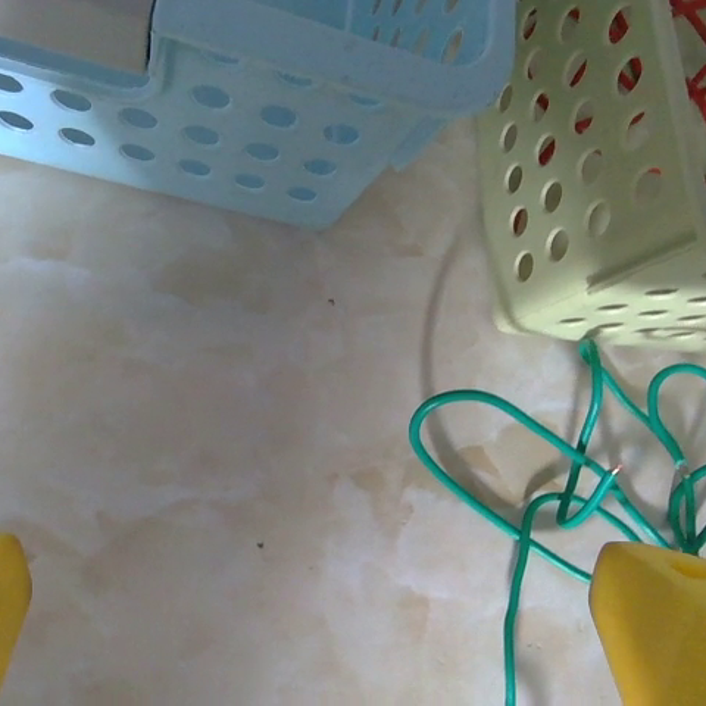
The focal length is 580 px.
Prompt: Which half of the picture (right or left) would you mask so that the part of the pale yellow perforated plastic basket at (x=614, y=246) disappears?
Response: Right

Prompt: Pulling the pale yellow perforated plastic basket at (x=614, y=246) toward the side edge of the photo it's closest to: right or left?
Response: Right

